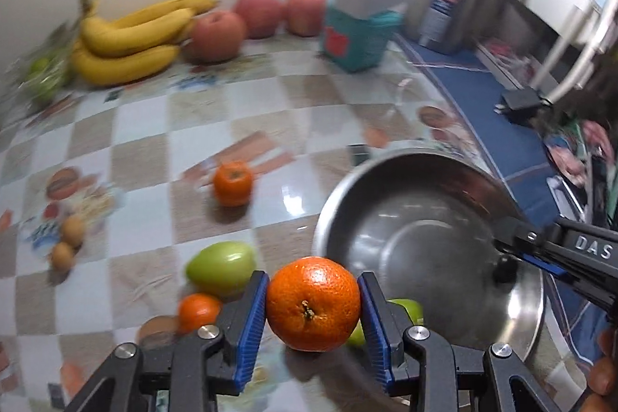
[request] If the photo were rotated 180 degrees, which side of the green apple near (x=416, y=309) would the small orange near (x=234, y=177) be on, right or left?
[reply] Right
[request] In the picture, if the small orange near (x=234, y=177) slid a little to the right, would the sideways gap between the small orange near (x=234, y=177) and the green apple widen?
[reply] No
